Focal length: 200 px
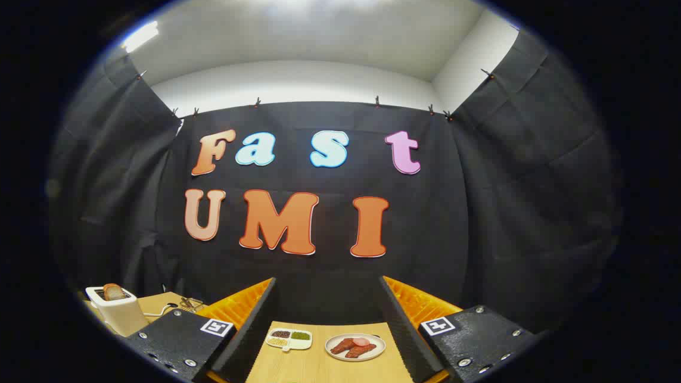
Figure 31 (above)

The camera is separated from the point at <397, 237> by 843 mm.
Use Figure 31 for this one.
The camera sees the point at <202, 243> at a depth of 827 mm.
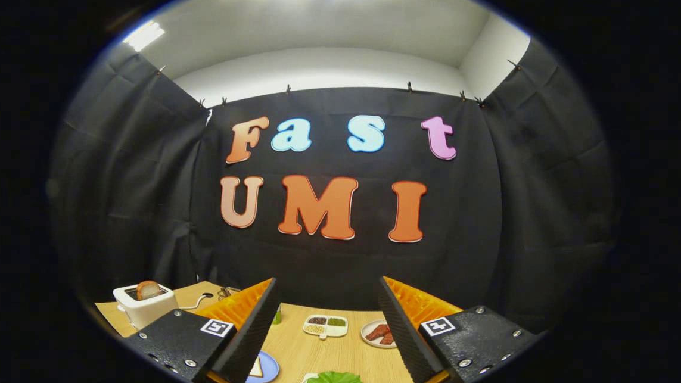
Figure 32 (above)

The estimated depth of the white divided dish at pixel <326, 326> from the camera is 534 mm.
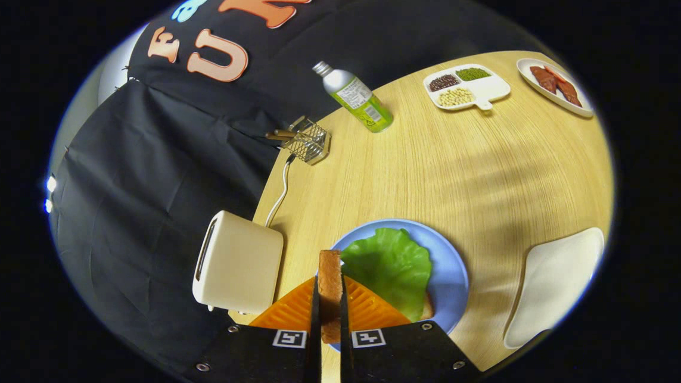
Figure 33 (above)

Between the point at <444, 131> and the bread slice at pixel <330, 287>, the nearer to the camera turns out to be the bread slice at pixel <330, 287>.
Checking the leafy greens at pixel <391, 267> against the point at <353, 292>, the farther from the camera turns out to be the leafy greens at pixel <391, 267>.
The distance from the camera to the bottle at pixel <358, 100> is 312 mm.
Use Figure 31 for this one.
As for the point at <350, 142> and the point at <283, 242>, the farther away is the point at <350, 142>.
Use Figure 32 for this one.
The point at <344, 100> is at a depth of 1042 mm.
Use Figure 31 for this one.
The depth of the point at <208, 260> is 799 mm.
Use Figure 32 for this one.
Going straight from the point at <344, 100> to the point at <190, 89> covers 1788 mm.
